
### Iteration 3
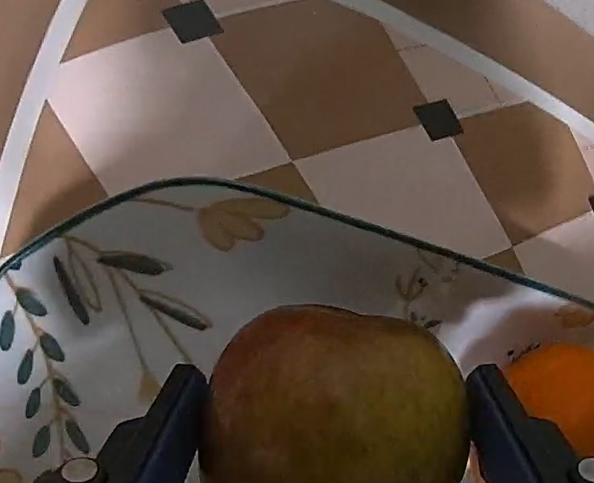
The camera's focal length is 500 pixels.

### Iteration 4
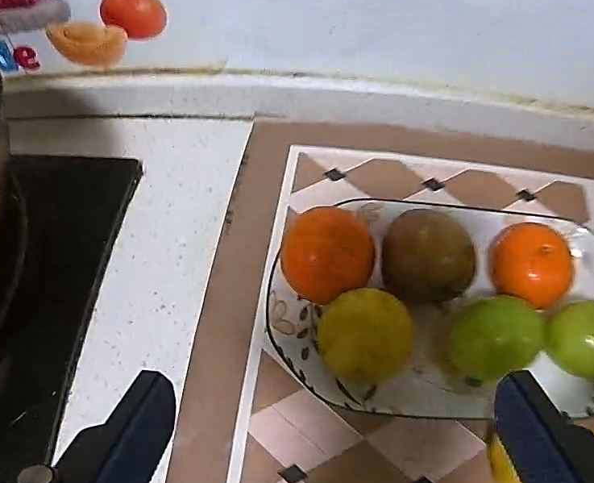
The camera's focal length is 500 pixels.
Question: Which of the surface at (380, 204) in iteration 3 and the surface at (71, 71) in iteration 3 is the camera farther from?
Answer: The surface at (380, 204) in iteration 3

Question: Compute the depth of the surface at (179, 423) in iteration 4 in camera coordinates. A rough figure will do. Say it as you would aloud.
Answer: Thirty-two centimetres

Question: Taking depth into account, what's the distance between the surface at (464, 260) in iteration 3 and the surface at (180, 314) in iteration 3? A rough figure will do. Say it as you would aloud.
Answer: Eight centimetres

